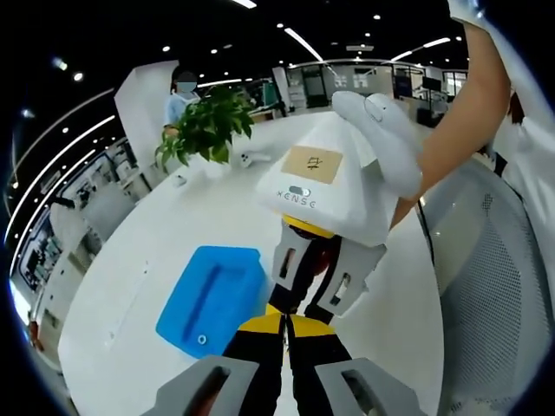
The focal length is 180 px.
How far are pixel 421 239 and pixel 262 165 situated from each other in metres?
0.550

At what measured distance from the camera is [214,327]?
22.5cm

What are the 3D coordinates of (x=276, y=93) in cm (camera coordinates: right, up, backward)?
(-11.1, 125.3, -143.0)

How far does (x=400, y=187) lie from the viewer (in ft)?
0.209

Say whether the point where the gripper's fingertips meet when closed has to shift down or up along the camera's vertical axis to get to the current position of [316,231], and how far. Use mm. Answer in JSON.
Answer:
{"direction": "up", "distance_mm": 55}

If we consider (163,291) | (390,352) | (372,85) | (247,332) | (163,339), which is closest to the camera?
(247,332)

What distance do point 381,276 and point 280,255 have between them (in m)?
0.171

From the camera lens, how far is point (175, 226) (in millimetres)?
466

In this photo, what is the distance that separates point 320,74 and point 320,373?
18.427 ft

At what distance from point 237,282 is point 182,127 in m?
0.550

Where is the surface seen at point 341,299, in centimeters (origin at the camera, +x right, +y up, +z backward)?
(4.0, -5.6, -12.5)

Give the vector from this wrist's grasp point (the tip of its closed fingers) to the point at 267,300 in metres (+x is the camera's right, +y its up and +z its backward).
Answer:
(-0.033, -0.051, -0.132)

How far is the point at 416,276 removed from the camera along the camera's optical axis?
213 millimetres

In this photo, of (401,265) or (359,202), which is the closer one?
(359,202)

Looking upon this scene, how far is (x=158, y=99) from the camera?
183.5cm

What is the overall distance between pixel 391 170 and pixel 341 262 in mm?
81

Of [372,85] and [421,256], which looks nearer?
[421,256]

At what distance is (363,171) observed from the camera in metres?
0.068

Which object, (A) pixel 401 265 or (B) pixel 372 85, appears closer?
(A) pixel 401 265

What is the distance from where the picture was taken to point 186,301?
239 millimetres

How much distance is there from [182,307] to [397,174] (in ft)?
1.001

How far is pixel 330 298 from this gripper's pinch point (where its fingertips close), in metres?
0.032

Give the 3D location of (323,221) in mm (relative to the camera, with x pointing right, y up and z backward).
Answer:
(13, 1, -68)

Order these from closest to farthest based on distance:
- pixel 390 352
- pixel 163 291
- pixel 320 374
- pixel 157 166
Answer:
pixel 320 374 < pixel 390 352 < pixel 163 291 < pixel 157 166

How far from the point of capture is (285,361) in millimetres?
175

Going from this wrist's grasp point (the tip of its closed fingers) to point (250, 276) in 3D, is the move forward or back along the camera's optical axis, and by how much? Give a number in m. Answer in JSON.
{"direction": "forward", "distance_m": 0.121}

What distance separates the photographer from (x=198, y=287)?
269 mm
